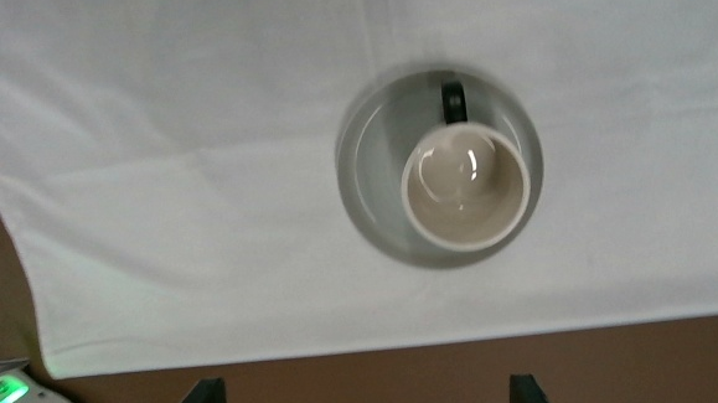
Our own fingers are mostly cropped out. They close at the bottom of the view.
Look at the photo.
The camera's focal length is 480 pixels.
how far do my fingers have to go to hit the off-white mug at pixel (466, 187), each way
Measure in centimetres. right 7.4 centimeters, then up 4.7 centimeters, then forward 27.6 centimeters
